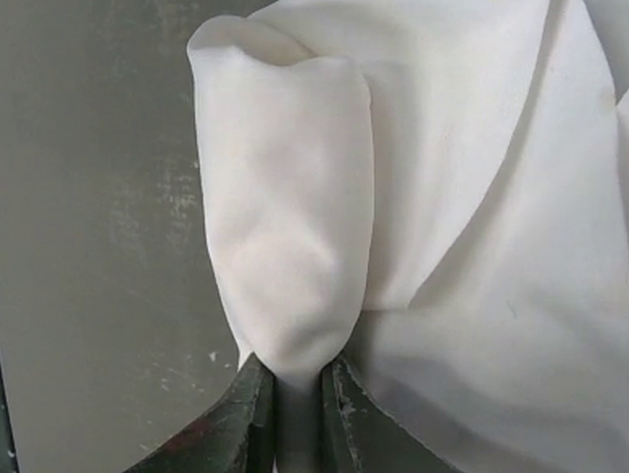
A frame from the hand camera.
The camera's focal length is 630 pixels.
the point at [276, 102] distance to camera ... 12.3 cm.
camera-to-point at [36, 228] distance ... 22.6 cm.
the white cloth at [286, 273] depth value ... 12.4 cm.
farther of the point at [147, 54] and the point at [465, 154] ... The point at [147, 54].
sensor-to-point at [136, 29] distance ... 17.1 cm.
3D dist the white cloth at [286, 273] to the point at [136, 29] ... 8.8 cm.
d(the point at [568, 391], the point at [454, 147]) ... 5.0 cm.
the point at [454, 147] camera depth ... 11.9 cm.
